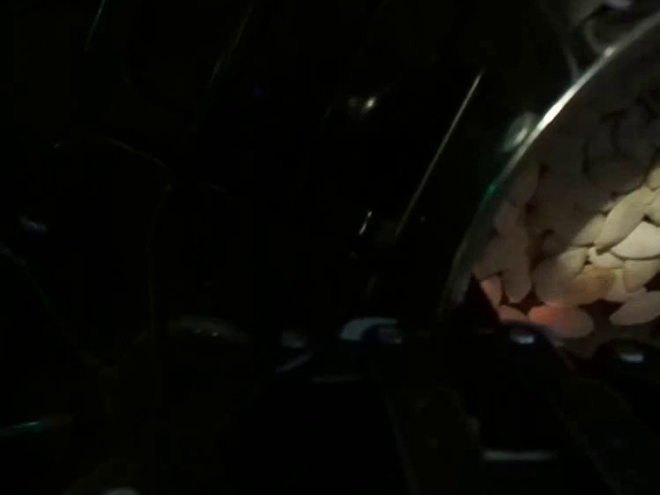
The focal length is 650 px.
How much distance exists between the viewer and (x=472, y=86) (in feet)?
0.987

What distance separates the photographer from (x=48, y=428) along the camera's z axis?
308 mm

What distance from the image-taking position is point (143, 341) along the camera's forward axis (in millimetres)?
319

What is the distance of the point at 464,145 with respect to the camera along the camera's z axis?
0.308m
